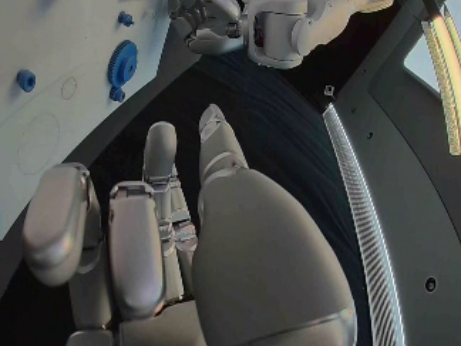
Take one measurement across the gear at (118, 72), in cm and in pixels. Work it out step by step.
Real size ≈ 7.5 cm
Edge pixels: (109, 95), (132, 43)
Apparent size = √((132 - 109)² + (95 - 43)²) = 57 px
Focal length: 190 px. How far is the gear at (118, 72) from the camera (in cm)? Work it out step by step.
Distance = focal length · real size / apparent size = 190 · 7.5 / 57 = 25.0 cm
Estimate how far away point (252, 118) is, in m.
1.43
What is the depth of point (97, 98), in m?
0.24
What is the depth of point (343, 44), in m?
2.30
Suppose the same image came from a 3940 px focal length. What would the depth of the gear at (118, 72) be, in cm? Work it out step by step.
Distance = focal length · real size / apparent size = 3940 · 7.5 / 57 = 518.4 cm
